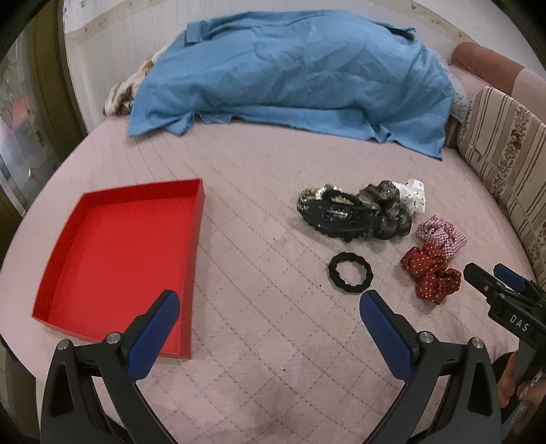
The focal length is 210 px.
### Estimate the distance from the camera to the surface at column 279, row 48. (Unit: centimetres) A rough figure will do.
43 cm

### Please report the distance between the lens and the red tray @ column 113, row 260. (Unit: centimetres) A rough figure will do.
22 cm

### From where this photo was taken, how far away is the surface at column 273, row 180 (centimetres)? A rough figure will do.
35 cm

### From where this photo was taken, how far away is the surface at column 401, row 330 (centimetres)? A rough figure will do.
7 cm

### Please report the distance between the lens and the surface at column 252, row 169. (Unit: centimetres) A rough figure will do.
37 cm

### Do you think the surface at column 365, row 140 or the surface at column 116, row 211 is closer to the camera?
the surface at column 116, row 211

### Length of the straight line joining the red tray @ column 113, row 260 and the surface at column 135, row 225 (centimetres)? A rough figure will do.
6 cm

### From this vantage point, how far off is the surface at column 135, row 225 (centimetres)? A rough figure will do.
27 cm

